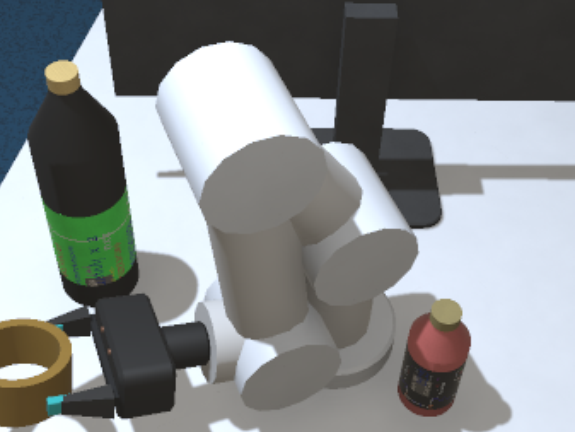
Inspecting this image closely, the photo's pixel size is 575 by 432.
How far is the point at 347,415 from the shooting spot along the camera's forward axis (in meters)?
1.017

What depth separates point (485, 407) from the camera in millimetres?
1028

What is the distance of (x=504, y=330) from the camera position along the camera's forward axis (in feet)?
3.585

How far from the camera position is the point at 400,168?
1241mm

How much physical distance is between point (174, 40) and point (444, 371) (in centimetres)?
45.7

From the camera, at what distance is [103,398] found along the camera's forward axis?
0.878 meters

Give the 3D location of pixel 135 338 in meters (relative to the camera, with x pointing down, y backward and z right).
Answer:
(0.117, -0.924, -0.144)

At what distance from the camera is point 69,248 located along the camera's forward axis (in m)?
1.024

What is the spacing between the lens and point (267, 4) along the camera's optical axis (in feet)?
3.366

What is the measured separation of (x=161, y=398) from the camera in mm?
907

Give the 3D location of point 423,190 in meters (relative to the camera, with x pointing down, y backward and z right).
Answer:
(-0.032, -1.217, 0.172)

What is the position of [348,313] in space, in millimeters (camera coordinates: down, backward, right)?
(99, -983, 62)

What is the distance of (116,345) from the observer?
0.913 metres
